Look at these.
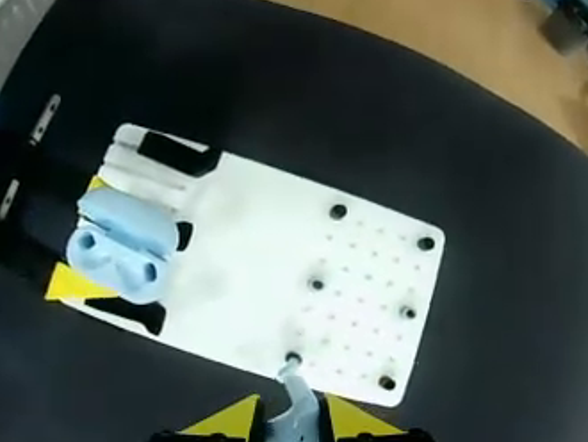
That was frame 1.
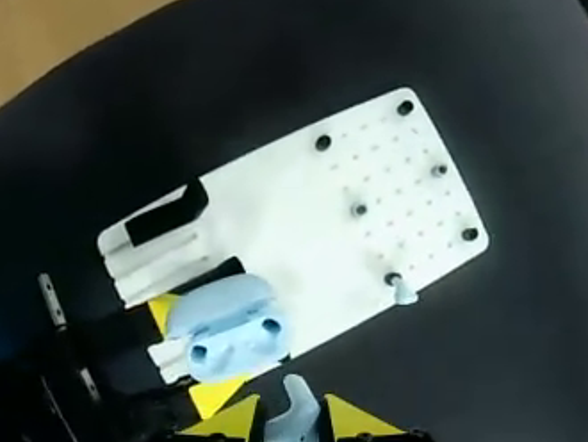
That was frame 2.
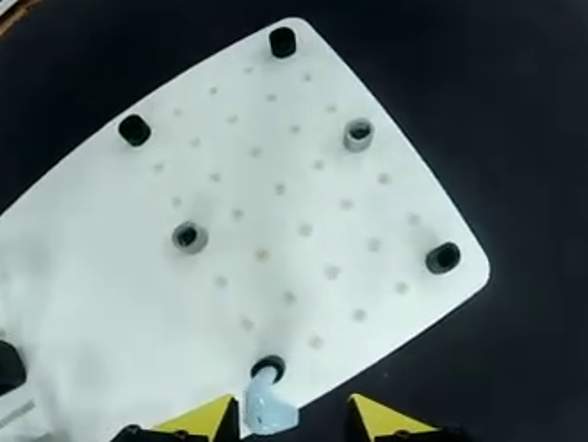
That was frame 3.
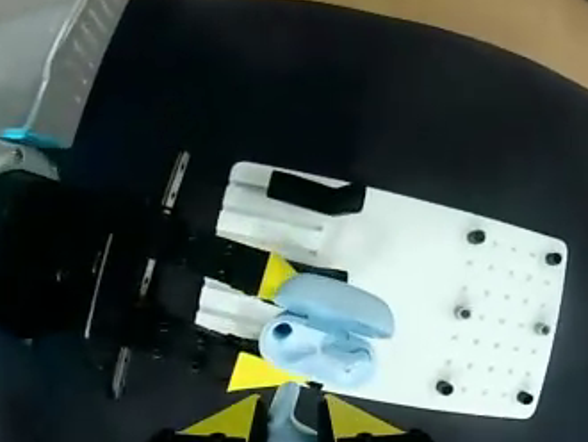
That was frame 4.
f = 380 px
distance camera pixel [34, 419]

The camera is 268 millimeters from pixel [34, 419].

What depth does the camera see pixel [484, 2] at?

About 1174 millimeters from the camera.

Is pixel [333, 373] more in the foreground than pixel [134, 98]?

Yes.

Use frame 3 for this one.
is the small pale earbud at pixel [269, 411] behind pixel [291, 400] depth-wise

No.

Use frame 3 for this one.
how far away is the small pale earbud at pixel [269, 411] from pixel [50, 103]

I get 210 millimeters.

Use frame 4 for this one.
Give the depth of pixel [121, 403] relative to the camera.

Somewhere near 271 millimeters.

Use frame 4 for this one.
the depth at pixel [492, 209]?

I'd say 285 millimeters.

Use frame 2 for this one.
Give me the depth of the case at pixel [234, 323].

152 millimeters, roughly.

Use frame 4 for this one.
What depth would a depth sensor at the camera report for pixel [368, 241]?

It's about 280 millimeters away.

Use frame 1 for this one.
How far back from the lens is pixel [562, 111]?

Around 1323 millimeters.

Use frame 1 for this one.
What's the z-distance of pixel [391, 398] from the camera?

Maybe 282 millimeters.

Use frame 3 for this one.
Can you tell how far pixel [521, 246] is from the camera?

Roughly 150 millimeters from the viewpoint.

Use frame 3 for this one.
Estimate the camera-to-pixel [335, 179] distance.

The camera is 158 millimeters from pixel [335, 179].

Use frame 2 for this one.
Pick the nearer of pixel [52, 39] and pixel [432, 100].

Pixel [432, 100], by the look of it.

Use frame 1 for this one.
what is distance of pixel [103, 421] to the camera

That's 251 millimeters.

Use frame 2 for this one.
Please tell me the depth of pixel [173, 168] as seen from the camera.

It's 296 millimeters away.

